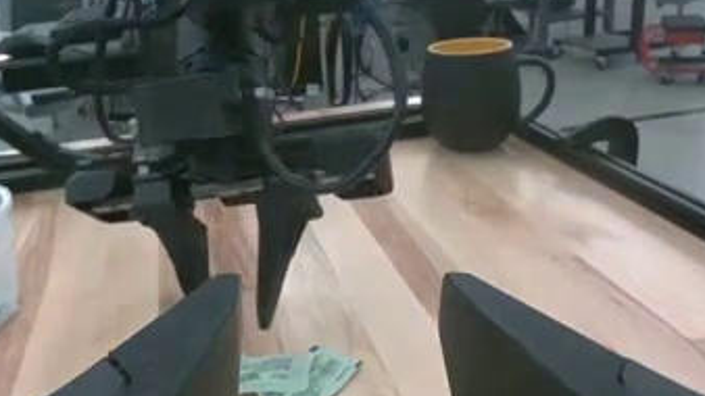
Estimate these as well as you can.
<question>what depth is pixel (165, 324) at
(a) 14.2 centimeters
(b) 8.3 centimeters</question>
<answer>(b)</answer>
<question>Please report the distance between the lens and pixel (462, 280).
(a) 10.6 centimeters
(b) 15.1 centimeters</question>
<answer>(a)</answer>
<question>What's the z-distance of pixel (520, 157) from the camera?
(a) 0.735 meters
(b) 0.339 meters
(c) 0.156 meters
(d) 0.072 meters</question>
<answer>(a)</answer>
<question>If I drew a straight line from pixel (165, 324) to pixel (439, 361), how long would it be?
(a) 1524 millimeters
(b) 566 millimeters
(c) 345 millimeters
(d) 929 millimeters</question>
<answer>(c)</answer>
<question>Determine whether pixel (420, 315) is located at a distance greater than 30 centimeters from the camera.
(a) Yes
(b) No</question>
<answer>(a)</answer>
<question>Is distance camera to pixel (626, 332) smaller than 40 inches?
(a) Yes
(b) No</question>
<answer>(a)</answer>
